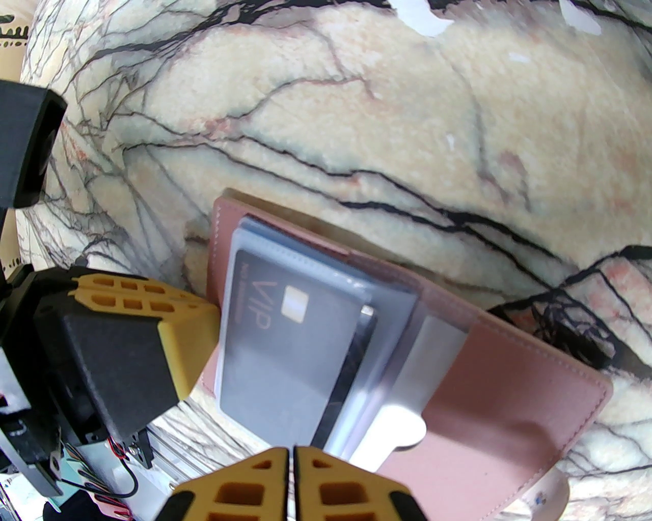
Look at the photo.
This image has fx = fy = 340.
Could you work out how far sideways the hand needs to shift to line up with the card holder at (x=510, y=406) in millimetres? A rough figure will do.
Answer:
right: 63 millimeters
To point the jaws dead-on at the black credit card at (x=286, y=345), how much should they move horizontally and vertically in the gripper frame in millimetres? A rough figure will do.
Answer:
left: 5 millimeters / up: 5 millimeters
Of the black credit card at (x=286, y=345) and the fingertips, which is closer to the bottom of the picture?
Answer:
the fingertips
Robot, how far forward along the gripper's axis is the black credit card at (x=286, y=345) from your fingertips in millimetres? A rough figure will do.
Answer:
34 millimeters
